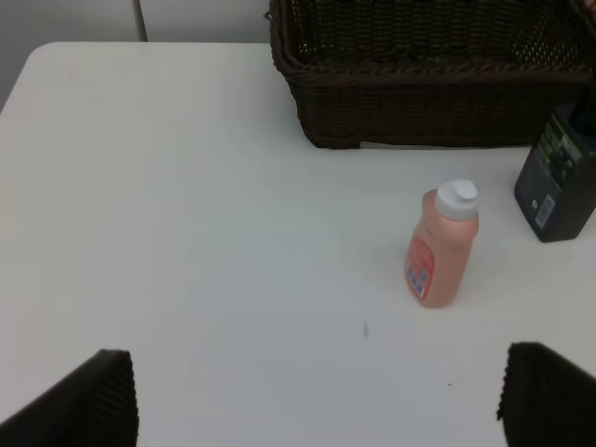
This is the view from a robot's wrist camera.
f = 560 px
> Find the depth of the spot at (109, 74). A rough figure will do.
It's about 63 cm away.
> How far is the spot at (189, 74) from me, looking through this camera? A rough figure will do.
63 cm from the camera.
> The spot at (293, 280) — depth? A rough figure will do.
That's 46 cm.
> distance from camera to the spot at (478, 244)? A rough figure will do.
Close to 48 cm.
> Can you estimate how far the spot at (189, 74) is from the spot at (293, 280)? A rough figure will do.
Estimated: 30 cm.
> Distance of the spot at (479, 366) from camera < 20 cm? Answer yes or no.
no
